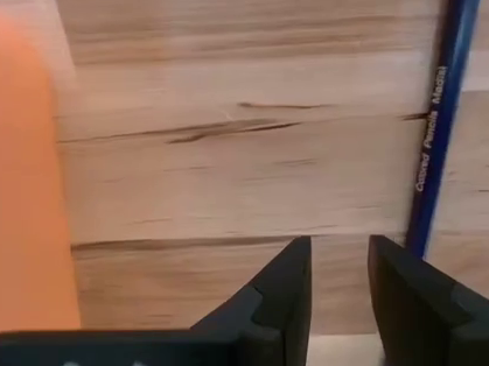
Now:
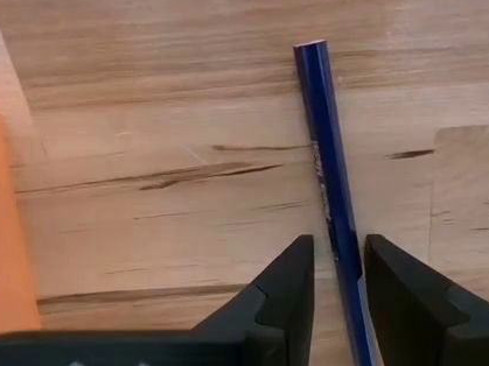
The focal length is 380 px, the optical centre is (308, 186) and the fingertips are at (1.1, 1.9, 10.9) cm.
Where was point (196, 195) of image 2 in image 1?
[220, 149]
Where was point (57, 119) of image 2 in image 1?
[98, 73]
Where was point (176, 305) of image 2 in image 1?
[199, 255]
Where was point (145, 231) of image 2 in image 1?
[173, 183]
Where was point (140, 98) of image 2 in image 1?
[174, 56]
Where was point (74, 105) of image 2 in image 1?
[114, 61]
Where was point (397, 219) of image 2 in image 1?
[405, 179]
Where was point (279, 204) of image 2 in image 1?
[298, 160]
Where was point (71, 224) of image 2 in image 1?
[106, 174]
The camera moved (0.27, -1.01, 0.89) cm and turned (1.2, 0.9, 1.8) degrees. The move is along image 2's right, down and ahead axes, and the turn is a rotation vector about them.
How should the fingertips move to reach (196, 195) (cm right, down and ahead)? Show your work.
In image 1: (220, 149)
Lens distortion: small
Corrected for the turn = (220, 149) rotated by (-1.2, -0.9, -1.8) degrees = (213, 160)
Shift in y = 160 - 195 = -35 px
Pixels from centre = 160 - 186 = -26 px
Depth = (focal length · move down - pixels from centre · move ahead) / shift = (380 · (-1.01) - (-26) · 0.89) / (-35) = (-383.8 - (-23.14)) / (-35) = -360.66 / (-35) = 10.3 cm
Right of the camera = (x - centre x) · depth / focal length = (196 - 308) · 10.3 / 380 = -3.0 cm
Down from the camera = (y - centre y) · depth / focal length = (195 - 186) · 10.3 / 380 = 0.2 cm
From the fingertips = (right, down, depth) - fingertips = (-3.0, 0.2, 10.3) - (1.1, 1.9, 10.9) = (-4.1, -1.7, -0.6) cm
Would closing now pinch that exact spot? maybe
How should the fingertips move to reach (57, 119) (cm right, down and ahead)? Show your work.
In image 1: (98, 73)
Lens distortion: small
Corrected for the turn = (98, 73) rotated by (-1.2, -0.9, -1.8) degrees = (88, 87)
Shift in y = 87 - 119 = -32 px
Pixels from centre = 87 - 186 = -99 px
Depth = (focal length · move down - pixels from centre · move ahead) / shift = (380 · (-1.01) - (-99) · 0.89) / (-32) = (-383.8 - (-88.11)) / (-32) = -295.69 / (-32) = 9.2 cm
Right of the camera = (x - centre x) · depth / focal length = (57 - 308) · 9.2 / 380 = -6.1 cm
Down from the camera = (y - centre y) · depth / focal length = (119 - 186) · 9.2 / 380 = -1.6 cm
From the fingertips = (right, down, depth) - fingertips = (-6.1, -1.6, 9.2) - (1.1, 1.9, 10.9) = (-7.2, -3.5, -1.7) cm
Would closing now pinch that exact spot? no
